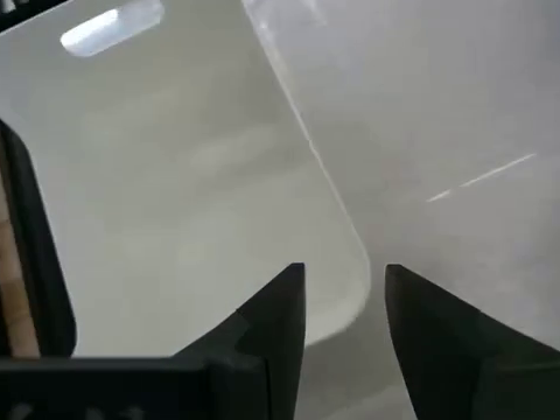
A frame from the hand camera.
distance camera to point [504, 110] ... 23 centimeters.
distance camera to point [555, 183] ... 21 centimeters.
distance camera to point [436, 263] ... 22 centimeters.
